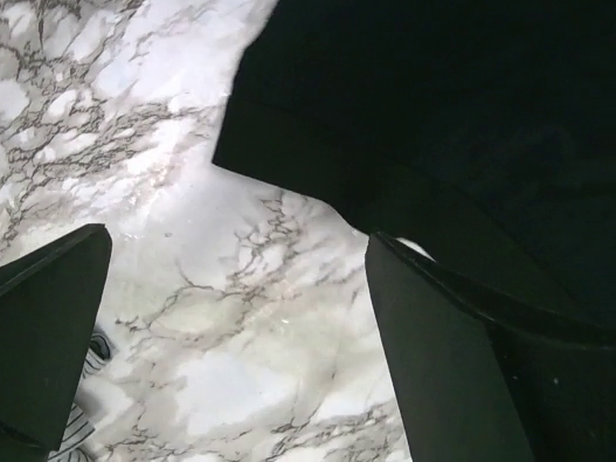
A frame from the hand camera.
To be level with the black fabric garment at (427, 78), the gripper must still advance 10.6 cm.
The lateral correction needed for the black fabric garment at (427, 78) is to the right.
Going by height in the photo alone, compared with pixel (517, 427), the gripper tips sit higher.
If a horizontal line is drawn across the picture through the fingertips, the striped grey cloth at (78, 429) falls below it.
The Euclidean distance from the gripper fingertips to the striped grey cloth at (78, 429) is 20.3 cm.
